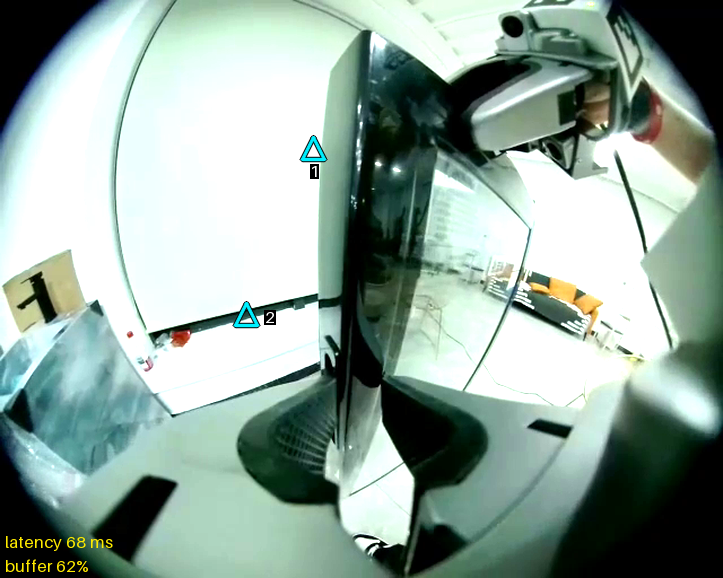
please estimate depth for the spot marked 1 73.9cm.
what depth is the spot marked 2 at 94.9cm.
